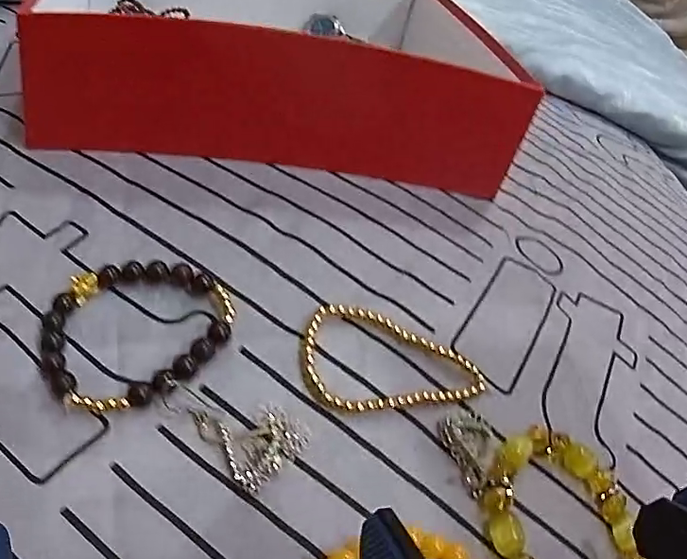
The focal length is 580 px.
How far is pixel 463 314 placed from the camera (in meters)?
0.22

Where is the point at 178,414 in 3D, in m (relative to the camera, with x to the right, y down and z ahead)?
(-0.046, 0.038, 0.155)

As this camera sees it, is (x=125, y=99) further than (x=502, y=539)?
Yes

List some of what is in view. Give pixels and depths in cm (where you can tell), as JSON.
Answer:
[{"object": "thin gold chain bracelet", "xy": [380, 355]}, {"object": "red box", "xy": [257, 99], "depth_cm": 22.9}, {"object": "dark bead bracelet", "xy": [134, 336]}]

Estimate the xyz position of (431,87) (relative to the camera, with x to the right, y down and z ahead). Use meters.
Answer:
(0.041, -0.081, 0.238)

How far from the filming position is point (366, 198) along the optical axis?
0.26 metres

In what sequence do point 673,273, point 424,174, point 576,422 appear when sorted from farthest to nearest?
point 673,273
point 424,174
point 576,422

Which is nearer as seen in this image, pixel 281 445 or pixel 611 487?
pixel 281 445

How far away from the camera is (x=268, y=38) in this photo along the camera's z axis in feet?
0.69

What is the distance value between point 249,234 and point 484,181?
12.9 centimetres

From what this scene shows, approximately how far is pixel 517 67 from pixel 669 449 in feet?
0.61

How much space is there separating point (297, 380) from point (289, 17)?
0.959 feet

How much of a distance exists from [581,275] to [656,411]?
75 millimetres

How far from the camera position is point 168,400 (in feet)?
0.52

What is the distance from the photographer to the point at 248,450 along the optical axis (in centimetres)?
15.4

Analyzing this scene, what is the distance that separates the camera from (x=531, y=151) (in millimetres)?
347

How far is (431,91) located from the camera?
23.9 cm

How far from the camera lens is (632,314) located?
265mm
